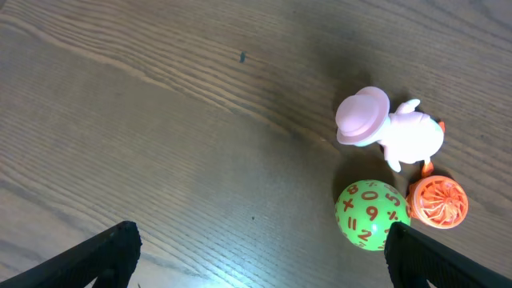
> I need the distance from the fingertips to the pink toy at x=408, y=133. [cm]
22.7
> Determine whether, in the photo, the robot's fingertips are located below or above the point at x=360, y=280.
above
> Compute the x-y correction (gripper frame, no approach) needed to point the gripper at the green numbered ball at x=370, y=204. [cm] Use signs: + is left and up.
(-10.0, -7.4)
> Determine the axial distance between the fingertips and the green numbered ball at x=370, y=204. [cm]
10.9
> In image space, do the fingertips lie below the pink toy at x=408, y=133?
yes
